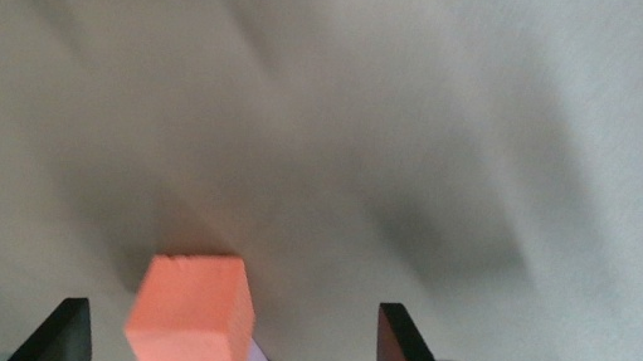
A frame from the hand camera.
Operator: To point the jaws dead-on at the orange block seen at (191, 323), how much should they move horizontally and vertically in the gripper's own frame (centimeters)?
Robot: left: 3.2 / down: 5.1
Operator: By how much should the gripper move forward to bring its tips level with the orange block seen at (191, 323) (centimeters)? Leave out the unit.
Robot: 10.9
